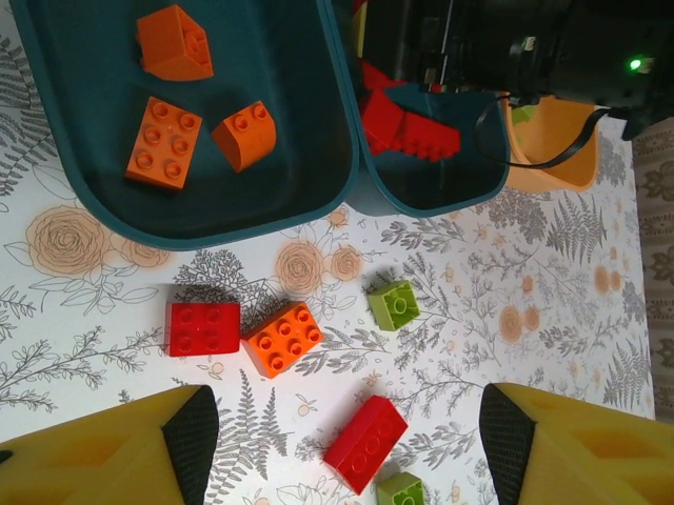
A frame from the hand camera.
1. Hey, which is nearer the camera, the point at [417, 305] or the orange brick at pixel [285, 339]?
the orange brick at pixel [285, 339]
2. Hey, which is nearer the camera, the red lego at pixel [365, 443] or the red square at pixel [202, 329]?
the red square
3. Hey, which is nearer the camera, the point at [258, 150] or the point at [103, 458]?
the point at [103, 458]
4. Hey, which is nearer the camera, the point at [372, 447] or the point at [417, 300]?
the point at [372, 447]
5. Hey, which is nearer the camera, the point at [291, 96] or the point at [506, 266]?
the point at [291, 96]
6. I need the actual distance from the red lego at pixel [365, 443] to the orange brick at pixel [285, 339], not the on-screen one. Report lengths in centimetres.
about 10.1 centimetres
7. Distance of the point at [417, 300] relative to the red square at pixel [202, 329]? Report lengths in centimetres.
about 19.6 centimetres
